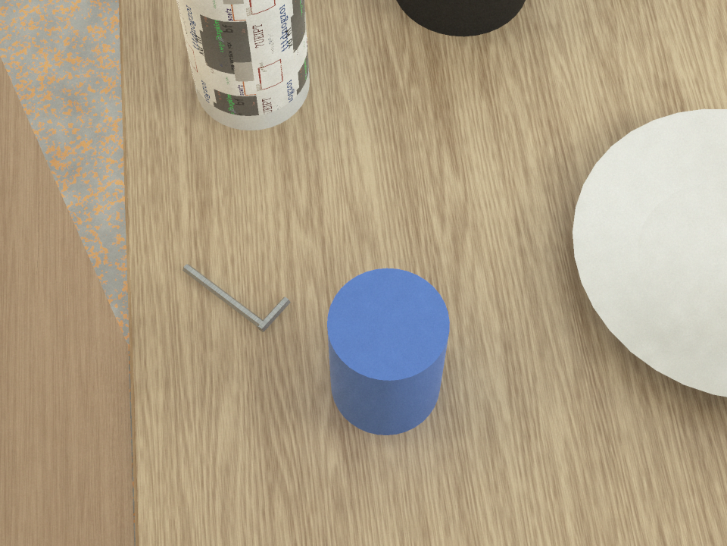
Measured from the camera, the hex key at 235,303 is 0.643 m away.
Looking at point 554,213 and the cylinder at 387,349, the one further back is point 554,213.
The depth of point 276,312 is 0.641 m.
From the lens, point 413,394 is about 0.572 m away.
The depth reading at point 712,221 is 0.666 m.
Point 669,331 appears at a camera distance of 0.633 m.
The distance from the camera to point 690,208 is 0.669 m.
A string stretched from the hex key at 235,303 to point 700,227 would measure 0.256 m.
